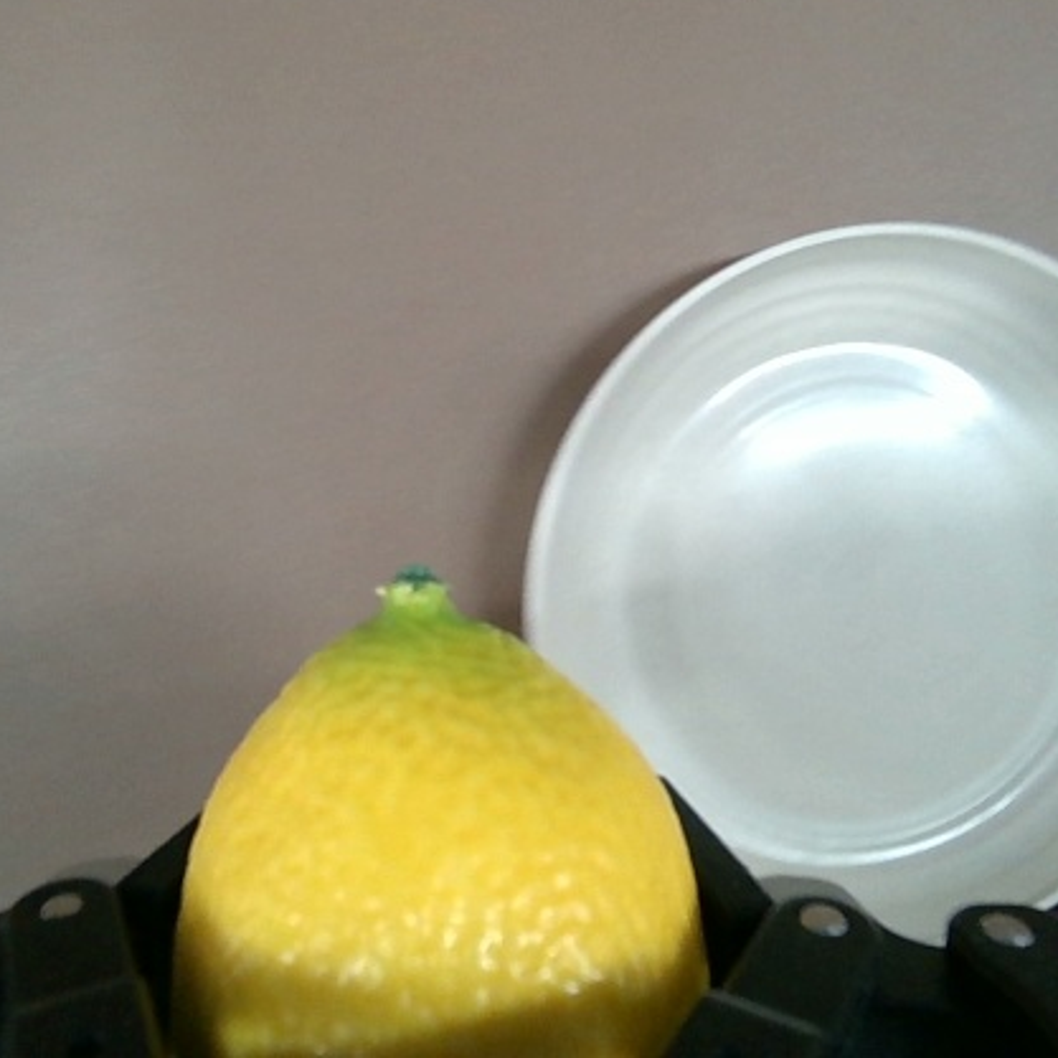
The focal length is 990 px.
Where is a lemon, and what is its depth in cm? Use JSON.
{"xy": [442, 866], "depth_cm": 10.5}
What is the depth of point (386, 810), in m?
0.110
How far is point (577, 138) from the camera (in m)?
0.269
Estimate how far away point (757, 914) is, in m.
0.115
